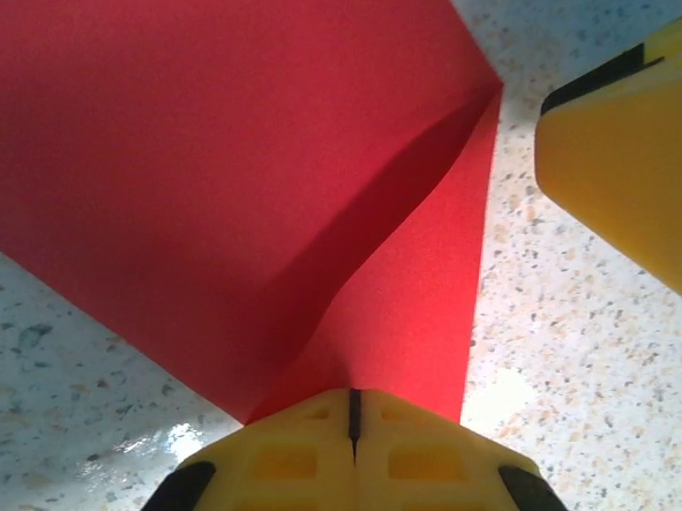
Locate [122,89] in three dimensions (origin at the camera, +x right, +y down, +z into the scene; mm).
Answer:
(-39, -30, 81)

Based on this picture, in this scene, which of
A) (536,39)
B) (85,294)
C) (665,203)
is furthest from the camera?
(536,39)

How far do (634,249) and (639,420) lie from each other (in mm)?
128

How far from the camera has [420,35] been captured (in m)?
0.099

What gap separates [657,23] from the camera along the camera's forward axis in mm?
125

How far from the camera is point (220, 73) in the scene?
8.6 centimetres

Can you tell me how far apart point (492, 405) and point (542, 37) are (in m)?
0.102

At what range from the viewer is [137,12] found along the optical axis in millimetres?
79

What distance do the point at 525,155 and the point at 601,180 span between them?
0.048 meters

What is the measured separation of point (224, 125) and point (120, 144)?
0.019 metres

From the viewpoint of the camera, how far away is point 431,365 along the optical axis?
4.59 inches

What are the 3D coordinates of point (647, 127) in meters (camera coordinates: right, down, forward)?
(0.043, -0.018, 0.061)

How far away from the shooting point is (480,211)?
115mm

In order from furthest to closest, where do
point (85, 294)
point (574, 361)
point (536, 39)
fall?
1. point (574, 361)
2. point (536, 39)
3. point (85, 294)

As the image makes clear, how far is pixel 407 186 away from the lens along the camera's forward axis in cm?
10.4

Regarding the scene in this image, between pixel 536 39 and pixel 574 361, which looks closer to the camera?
pixel 536 39

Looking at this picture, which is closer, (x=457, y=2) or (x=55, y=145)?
(x=55, y=145)

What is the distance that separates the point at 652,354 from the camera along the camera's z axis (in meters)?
0.157

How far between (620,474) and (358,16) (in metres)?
0.181

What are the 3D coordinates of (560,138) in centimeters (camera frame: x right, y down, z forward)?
(3.9, -2.1, 7.8)

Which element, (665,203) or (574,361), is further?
(574,361)

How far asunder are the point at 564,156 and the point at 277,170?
0.055 meters

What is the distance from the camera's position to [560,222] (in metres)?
0.127
